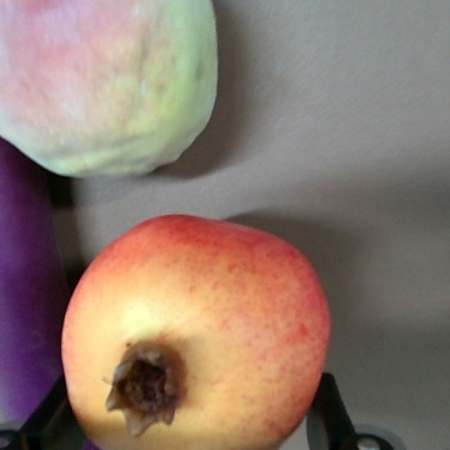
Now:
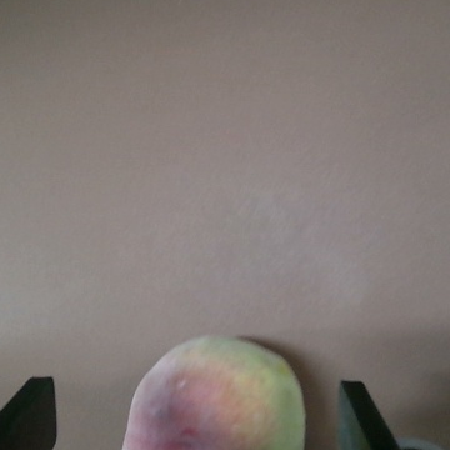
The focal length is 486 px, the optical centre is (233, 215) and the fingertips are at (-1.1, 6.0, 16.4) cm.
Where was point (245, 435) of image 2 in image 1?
out of view
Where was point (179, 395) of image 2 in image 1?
out of view
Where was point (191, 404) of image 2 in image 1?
out of view
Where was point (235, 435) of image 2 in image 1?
out of view
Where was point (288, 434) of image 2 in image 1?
[192, 0]
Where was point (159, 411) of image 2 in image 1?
out of view
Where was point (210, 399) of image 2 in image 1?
out of view
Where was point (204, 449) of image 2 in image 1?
[78, 4]
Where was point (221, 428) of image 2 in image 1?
out of view
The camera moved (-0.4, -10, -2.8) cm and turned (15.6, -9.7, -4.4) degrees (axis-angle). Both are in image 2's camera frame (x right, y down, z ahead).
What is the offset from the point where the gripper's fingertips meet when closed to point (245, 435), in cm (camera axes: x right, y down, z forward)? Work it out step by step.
Match in image 1: out of view, so can't triangulate
Depth by eye ≈ 16.6 cm
Right of the camera = (x − centre x) × depth ÷ focal length = (245 − 233) × 16.6 ÷ 486 = 0.4 cm
Down from the camera = (y − centre y) × depth ÷ focal length = (435 − 215) × 16.6 ÷ 486 = 7.5 cm
From the fingertips = (right, down, depth) − fingertips = (0.4, 7.5, 16.6) − (-1.1, 6.0, 16.4) = (1.5, 1.5, 0.2) cm
Between the fingers? maybe
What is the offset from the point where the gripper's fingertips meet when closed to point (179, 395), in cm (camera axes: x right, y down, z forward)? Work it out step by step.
Match in image 1: out of view, so can't triangulate
Depth by eye ≈ 17.4 cm
Right of the camera = (x − centre x) × depth ÷ focal length = (179 − 233) × 17.4 ÷ 486 = -1.9 cm
Down from the camera = (y − centre y) × depth ÷ focal length = (395 − 215) × 17.4 ÷ 486 = 6.4 cm
From the fingertips = (right, down, depth) − fingertips = (-1.9, 6.4, 17.4) − (-1.1, 6.0, 16.4) = (-0.8, 0.4, 1.0) cm
Between the fingers? maybe
